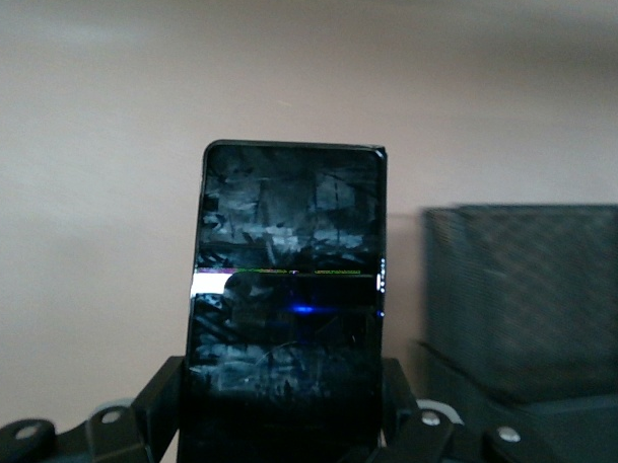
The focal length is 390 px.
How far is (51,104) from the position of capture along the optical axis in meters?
0.35

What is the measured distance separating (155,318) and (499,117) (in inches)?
15.90

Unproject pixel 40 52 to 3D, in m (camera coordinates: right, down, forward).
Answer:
(-0.243, -0.162, 0.353)

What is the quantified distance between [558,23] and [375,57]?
216 mm

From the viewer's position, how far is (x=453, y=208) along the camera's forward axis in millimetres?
401

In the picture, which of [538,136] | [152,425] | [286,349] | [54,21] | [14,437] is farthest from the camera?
[538,136]

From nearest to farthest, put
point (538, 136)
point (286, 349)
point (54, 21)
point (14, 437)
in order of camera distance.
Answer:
point (14, 437)
point (286, 349)
point (54, 21)
point (538, 136)

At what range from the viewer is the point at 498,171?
413 millimetres

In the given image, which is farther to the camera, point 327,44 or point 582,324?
point 582,324

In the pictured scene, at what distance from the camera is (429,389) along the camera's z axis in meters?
0.38

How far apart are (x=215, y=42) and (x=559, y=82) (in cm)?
36.9

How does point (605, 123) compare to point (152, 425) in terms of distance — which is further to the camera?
point (605, 123)

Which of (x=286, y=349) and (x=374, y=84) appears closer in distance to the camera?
(x=286, y=349)

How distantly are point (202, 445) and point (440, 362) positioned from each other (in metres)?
0.28

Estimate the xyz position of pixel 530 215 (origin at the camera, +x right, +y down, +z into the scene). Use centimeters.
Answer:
(23.6, -1.7, 41.5)

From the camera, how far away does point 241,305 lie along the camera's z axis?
0.486 ft

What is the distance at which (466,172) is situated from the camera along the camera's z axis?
0.41 meters

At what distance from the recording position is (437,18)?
0.41 meters

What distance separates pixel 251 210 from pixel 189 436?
8.6 cm

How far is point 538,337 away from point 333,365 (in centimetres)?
36.5

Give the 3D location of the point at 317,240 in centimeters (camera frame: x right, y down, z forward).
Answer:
(0.3, 0.3, 15.0)

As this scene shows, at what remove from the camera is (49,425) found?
115 mm

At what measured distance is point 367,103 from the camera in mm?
394
